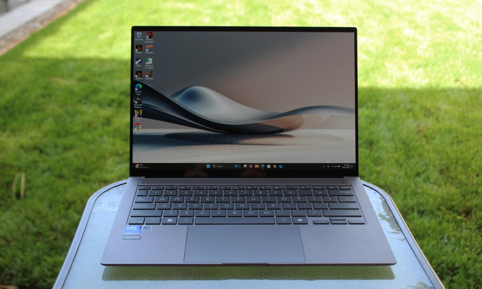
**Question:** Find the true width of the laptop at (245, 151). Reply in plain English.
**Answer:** Something like 33.9 cm.

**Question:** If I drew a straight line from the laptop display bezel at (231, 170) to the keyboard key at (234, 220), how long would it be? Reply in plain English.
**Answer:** About 9.1 cm, straight-line.

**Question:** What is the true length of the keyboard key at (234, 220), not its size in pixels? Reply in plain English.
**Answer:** About 9.5 cm, I think.

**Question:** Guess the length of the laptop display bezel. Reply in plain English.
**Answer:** Estimated 29.9 cm.

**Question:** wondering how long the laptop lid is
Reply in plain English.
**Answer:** 29.2 cm.

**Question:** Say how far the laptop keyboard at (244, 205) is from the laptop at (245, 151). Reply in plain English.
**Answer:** Around 8.1 cm.

